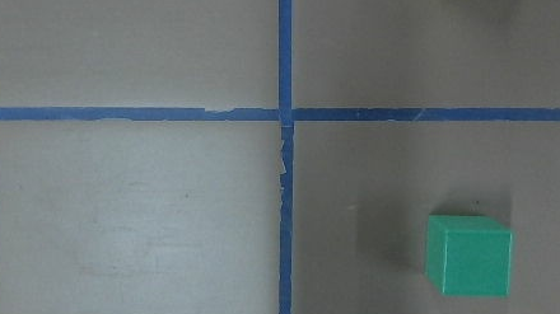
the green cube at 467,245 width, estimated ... 0.062 metres
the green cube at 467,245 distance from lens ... 0.433 metres
